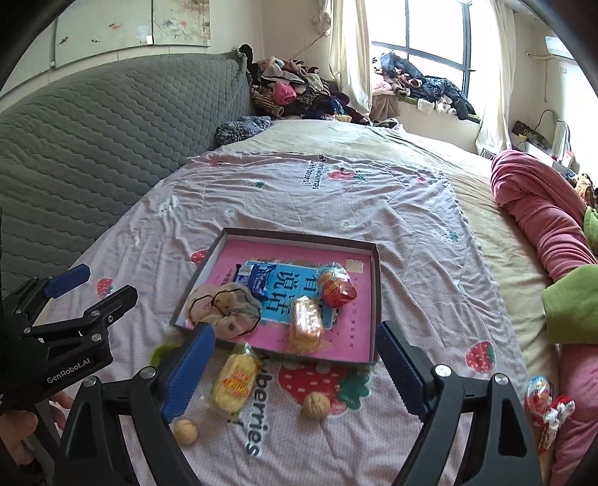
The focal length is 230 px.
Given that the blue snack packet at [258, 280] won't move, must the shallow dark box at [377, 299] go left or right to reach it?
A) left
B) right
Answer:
A)
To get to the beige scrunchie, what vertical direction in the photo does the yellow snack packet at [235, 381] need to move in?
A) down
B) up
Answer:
B)
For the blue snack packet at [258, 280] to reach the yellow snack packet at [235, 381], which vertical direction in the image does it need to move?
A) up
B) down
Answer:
B)
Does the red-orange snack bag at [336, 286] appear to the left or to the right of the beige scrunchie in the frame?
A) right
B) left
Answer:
A)
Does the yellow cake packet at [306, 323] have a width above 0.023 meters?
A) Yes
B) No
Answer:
A)
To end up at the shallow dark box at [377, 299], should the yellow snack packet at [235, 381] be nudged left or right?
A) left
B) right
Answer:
B)
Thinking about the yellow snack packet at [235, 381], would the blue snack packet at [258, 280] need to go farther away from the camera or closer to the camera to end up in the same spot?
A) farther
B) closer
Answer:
B)
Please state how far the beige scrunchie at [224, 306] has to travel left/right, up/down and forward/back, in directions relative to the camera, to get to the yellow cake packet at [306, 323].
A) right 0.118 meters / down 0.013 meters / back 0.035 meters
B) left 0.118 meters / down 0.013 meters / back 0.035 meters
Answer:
A)
